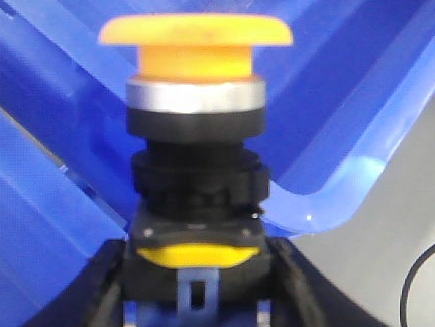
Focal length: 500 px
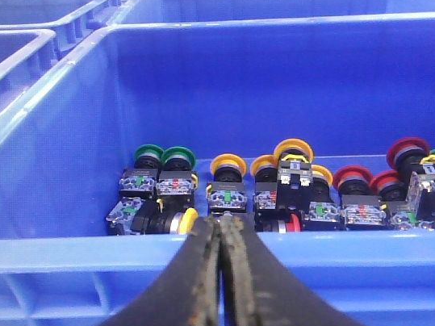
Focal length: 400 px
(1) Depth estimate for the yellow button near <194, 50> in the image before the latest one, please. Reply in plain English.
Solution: It's roughly 10 cm from the lens.
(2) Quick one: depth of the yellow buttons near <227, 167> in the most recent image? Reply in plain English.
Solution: 40 cm, roughly.
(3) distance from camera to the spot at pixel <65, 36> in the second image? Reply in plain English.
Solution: It's 44 cm away.
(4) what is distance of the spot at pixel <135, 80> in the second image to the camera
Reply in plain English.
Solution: 42 cm.
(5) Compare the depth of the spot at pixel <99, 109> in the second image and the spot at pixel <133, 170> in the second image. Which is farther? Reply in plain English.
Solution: The spot at pixel <133, 170> in the second image.
